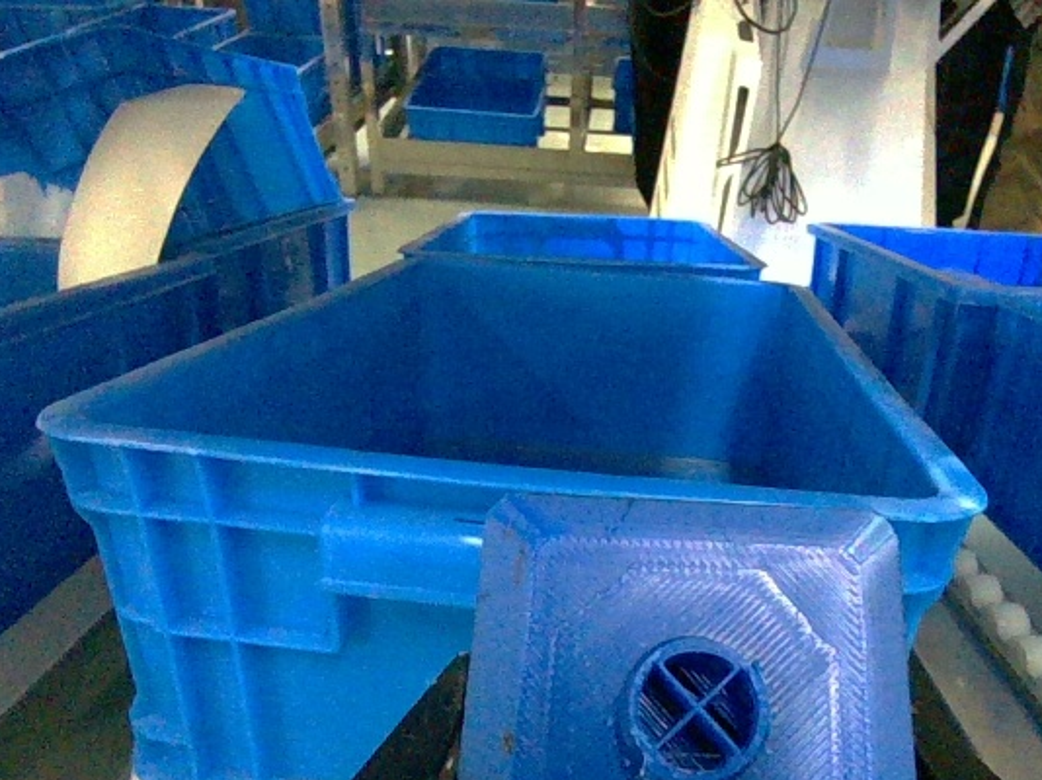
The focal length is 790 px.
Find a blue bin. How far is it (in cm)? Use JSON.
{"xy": [287, 486], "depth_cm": 25.3}
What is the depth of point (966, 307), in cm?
64.0
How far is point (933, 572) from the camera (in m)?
0.258
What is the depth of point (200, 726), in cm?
30.3
